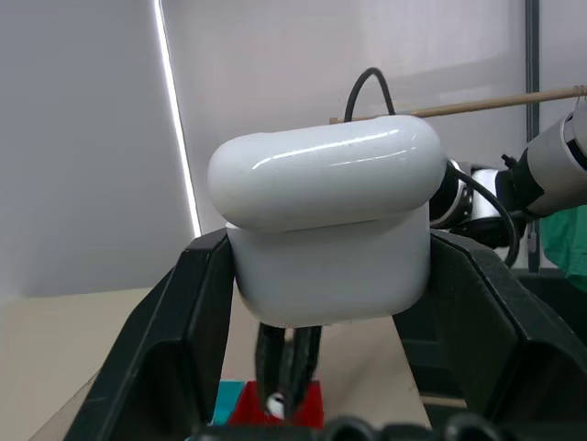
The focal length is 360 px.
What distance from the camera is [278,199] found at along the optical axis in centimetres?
7.6

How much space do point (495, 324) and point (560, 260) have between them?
87.4 cm

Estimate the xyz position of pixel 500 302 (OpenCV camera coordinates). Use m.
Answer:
(0.037, 0.014, 0.064)

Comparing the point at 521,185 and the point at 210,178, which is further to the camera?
the point at 521,185

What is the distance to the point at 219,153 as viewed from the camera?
0.081 metres

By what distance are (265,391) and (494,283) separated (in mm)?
187

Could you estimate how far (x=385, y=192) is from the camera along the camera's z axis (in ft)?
0.248

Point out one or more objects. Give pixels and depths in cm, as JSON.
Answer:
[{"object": "glossy white earbud case", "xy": [326, 226], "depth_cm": 8.6}]

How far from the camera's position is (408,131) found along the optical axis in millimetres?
77

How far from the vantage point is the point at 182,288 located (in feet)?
0.231

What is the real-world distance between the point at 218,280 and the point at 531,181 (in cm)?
31.1

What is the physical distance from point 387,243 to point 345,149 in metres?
0.026

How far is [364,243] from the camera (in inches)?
3.45

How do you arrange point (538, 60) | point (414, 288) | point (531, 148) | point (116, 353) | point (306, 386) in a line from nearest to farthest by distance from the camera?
1. point (116, 353)
2. point (414, 288)
3. point (306, 386)
4. point (531, 148)
5. point (538, 60)

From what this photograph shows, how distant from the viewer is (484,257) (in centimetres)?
7.7

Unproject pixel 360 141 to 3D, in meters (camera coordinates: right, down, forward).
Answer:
(0.014, -0.017, 0.076)

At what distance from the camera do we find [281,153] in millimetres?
77

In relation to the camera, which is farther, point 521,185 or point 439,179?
point 521,185
